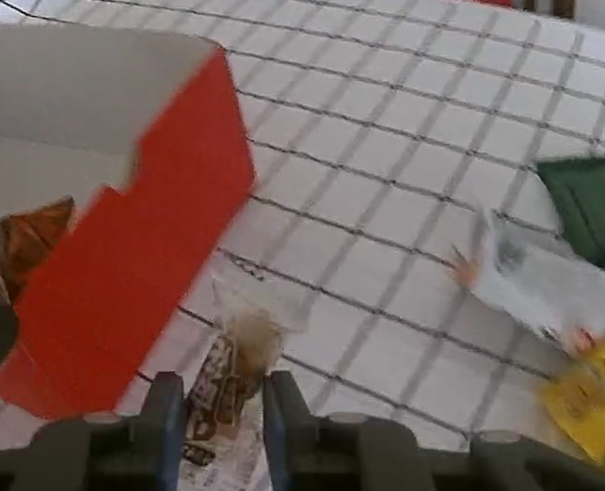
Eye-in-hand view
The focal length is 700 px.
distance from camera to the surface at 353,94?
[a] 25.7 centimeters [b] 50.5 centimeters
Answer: [b]
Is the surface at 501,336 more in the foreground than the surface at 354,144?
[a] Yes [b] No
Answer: [a]
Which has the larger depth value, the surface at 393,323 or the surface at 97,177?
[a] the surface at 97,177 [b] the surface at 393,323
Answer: [a]
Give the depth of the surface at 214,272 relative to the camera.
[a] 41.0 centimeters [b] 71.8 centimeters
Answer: [a]
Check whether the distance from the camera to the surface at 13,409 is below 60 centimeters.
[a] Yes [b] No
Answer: [a]
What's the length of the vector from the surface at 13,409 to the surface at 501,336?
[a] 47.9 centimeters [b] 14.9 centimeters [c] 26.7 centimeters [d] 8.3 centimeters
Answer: [c]
